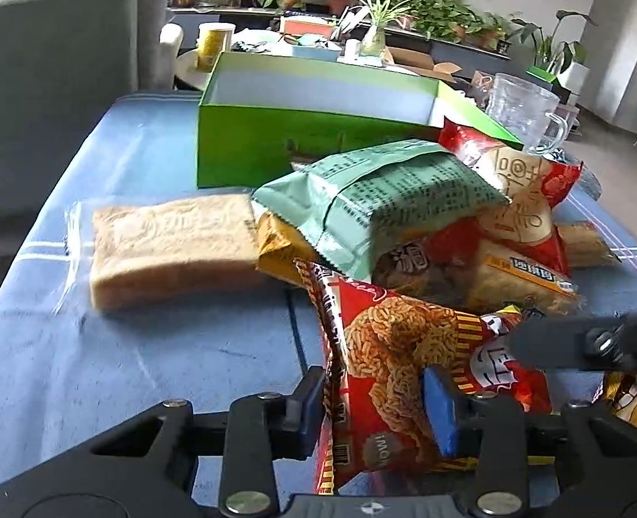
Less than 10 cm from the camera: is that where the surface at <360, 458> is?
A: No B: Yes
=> A: No
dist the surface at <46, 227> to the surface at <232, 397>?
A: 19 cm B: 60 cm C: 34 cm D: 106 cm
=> A: 19 cm
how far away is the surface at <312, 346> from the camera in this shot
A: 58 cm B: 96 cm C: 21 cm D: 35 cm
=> C: 21 cm
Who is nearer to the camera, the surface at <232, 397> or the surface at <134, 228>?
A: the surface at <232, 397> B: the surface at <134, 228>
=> A: the surface at <232, 397>
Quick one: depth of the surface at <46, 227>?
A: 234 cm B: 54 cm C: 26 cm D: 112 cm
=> C: 26 cm
